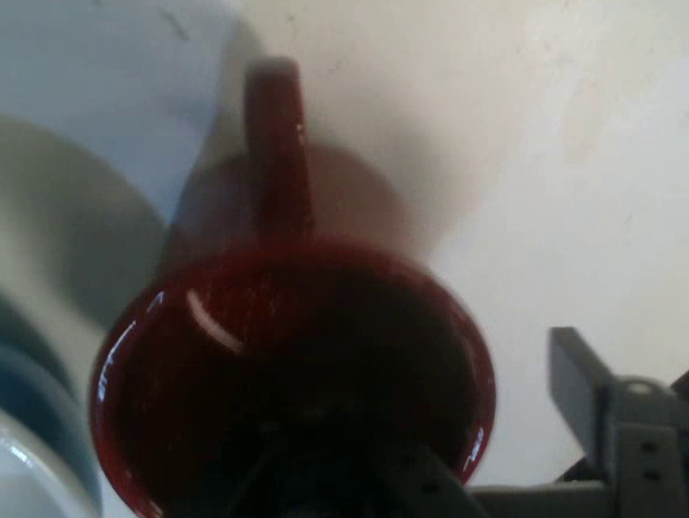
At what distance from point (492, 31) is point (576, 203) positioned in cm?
7.0

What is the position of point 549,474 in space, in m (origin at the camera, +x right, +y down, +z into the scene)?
(0.088, 0.093, 0.315)

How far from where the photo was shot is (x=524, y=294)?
0.895ft

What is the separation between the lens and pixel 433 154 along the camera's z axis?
24.4cm

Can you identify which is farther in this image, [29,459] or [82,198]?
[82,198]

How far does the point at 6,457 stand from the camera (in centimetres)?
28.0

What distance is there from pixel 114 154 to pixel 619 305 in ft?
0.632

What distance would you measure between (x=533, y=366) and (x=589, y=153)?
0.289ft

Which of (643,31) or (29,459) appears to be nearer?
(29,459)

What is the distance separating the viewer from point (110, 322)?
26.0 centimetres

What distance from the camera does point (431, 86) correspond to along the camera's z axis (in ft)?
0.767

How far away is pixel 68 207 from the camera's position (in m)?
0.239

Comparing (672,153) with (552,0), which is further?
(672,153)

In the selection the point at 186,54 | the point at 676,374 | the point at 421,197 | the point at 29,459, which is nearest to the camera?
the point at 29,459

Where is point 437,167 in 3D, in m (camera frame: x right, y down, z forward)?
(0.032, -0.031, 0.247)

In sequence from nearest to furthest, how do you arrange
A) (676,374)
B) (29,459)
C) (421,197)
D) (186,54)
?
(29,459) → (186,54) → (421,197) → (676,374)

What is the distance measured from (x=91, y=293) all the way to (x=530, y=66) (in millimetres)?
168

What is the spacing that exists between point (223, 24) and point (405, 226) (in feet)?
0.300

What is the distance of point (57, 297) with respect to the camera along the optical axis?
253mm

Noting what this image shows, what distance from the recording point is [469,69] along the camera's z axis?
233 millimetres

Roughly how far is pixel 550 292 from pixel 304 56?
12.8cm

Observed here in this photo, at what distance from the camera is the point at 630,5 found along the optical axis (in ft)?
0.751

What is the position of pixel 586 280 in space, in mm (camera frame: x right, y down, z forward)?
(91, 8, 273)
